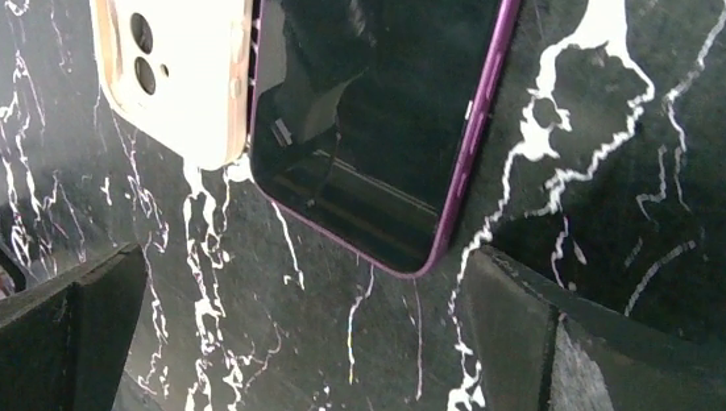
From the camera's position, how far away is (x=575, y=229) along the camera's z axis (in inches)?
5.37

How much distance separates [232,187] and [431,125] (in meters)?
0.10

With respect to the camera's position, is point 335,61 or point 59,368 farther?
point 335,61

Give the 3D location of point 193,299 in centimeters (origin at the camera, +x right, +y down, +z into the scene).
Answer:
(-8.0, 4.4, 26.4)

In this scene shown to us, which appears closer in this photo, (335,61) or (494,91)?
(494,91)

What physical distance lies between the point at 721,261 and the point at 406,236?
74 millimetres

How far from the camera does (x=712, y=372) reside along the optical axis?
0.07 meters

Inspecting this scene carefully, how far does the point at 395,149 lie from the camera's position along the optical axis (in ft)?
0.51

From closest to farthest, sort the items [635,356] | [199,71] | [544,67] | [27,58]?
[635,356]
[544,67]
[199,71]
[27,58]

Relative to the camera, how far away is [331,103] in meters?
0.16

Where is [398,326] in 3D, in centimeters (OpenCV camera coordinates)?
(1.1, 3.8, 18.5)

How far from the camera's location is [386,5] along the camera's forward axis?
5.56 inches

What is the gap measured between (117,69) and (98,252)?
0.13 m

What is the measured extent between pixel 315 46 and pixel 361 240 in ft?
0.19

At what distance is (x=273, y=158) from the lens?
18.3 cm

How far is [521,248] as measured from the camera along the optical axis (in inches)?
5.78

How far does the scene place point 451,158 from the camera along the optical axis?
0.476 feet
